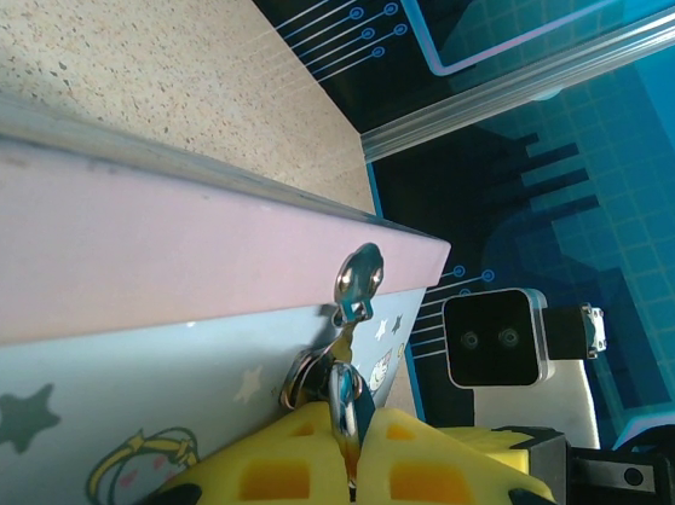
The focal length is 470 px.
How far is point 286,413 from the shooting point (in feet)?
0.29

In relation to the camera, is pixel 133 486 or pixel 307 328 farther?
pixel 307 328

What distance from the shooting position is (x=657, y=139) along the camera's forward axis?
24.98 inches

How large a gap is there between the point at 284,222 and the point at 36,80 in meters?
0.23

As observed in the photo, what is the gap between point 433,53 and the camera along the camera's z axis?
664mm

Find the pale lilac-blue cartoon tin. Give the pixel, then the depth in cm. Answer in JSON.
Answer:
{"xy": [142, 336], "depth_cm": 5.5}

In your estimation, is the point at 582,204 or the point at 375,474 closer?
the point at 375,474

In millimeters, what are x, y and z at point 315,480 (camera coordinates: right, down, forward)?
(-3, 31, 64)

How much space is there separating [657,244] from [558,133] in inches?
8.34

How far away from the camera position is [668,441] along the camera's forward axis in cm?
22.1

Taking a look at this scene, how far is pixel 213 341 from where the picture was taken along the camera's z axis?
0.215 ft

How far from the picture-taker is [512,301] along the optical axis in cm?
20.0

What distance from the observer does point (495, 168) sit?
725 millimetres

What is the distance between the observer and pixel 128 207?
1.80 inches

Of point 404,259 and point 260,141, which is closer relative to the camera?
point 404,259

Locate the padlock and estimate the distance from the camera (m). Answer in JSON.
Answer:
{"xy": [345, 396], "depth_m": 0.081}

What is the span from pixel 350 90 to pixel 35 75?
1.723ft

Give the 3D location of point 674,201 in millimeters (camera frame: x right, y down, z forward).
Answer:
(443, -68, 605)

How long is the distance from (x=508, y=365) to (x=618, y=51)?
0.66 metres
